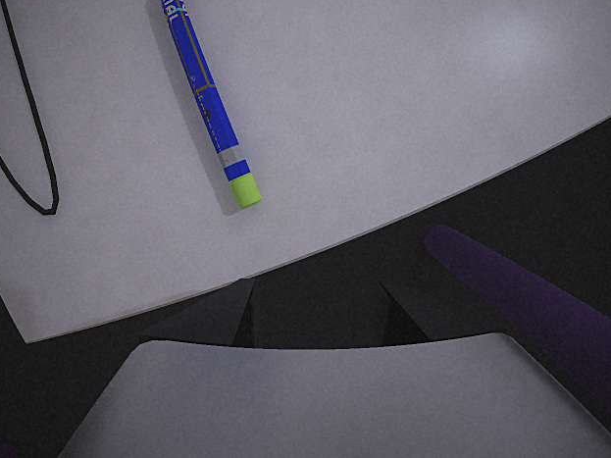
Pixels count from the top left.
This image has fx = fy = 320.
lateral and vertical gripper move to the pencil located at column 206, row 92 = 1.7 inches to the left / 3.1 inches up
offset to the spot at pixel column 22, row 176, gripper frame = 6.3 inches to the left / 1.8 inches up / 1.1 inches forward
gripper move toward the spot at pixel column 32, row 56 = 6.1 inches to the left / 4.5 inches up / 1.1 inches forward
